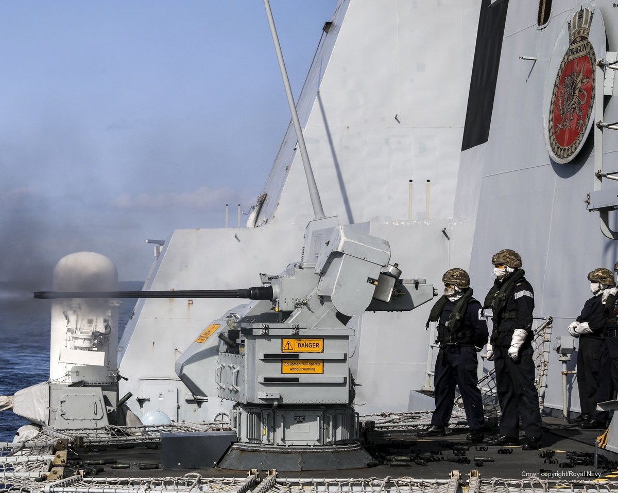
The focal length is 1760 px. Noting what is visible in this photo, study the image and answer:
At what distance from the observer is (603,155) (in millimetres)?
17125

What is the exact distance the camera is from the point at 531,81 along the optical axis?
67.0 feet

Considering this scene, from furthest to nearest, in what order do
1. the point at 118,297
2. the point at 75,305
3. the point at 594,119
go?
the point at 75,305 > the point at 594,119 > the point at 118,297

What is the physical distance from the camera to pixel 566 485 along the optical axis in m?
10.3

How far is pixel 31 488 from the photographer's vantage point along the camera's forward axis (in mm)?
10539

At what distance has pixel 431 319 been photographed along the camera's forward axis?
1526cm

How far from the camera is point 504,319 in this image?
13922mm

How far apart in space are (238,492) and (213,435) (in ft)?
8.46

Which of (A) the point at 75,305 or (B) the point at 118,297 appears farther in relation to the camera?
(A) the point at 75,305

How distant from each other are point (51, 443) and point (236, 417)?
1.74m

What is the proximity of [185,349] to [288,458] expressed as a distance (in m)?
15.6

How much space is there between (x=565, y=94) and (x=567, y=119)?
32 cm

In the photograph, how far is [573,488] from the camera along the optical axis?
1002cm

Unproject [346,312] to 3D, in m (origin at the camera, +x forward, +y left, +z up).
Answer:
(12.34, -0.26, -0.46)

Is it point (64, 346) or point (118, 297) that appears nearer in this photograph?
point (118, 297)

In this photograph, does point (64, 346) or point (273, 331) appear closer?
point (273, 331)

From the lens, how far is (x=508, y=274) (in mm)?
13922

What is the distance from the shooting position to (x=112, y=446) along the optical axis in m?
15.2

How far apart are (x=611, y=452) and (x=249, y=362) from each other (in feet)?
8.64

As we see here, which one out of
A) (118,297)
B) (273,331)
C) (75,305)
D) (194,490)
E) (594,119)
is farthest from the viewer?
(75,305)

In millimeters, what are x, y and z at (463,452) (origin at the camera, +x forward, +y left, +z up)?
(13203, -1156, -1542)

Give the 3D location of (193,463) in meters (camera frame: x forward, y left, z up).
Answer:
(12.40, 0.81, -1.53)

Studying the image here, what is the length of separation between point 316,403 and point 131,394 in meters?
14.2
